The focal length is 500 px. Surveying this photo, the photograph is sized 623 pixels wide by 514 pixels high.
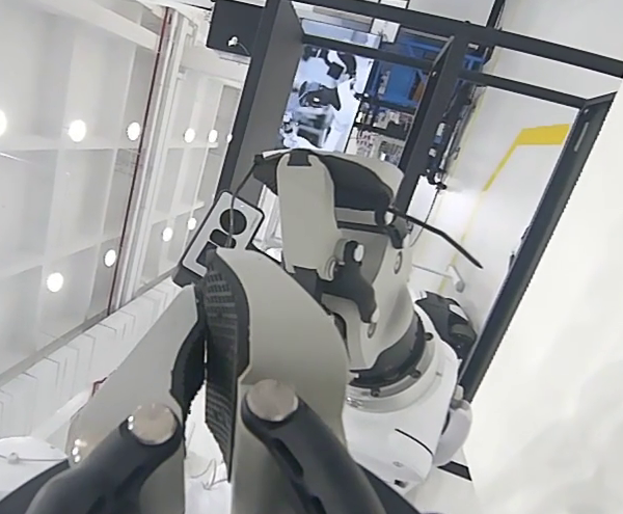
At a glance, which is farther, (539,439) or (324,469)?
(539,439)

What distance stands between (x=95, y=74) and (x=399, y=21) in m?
3.845

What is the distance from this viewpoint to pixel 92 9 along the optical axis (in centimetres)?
355.8

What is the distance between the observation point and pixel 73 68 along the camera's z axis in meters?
3.694

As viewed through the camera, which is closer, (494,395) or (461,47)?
(494,395)

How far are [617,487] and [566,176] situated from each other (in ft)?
3.107

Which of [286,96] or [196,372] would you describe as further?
[286,96]

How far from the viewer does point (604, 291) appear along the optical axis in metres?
0.461

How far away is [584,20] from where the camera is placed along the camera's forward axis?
268.4 cm

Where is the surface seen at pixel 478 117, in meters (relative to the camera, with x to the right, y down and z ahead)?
(1.216, -1.011, 3.949)

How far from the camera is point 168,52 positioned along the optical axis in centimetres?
441.8

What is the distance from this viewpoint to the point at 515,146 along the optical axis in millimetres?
2902

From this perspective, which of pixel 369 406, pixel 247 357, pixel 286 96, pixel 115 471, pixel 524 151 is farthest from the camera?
pixel 524 151

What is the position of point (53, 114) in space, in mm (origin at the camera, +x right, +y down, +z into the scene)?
(-2004, -1086, 3634)

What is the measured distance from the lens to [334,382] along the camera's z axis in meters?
0.095

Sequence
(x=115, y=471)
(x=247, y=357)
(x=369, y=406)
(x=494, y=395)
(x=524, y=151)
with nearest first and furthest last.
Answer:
(x=115, y=471)
(x=247, y=357)
(x=369, y=406)
(x=494, y=395)
(x=524, y=151)

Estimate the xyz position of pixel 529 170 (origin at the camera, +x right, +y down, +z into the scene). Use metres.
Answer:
(1.021, -0.397, 2.571)

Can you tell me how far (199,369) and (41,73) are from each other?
13.180 ft

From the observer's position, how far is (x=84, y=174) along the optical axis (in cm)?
421.9

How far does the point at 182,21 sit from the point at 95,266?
8.219ft

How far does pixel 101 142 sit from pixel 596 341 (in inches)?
177.94

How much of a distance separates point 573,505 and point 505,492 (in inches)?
4.77

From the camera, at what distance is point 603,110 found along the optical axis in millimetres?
1086
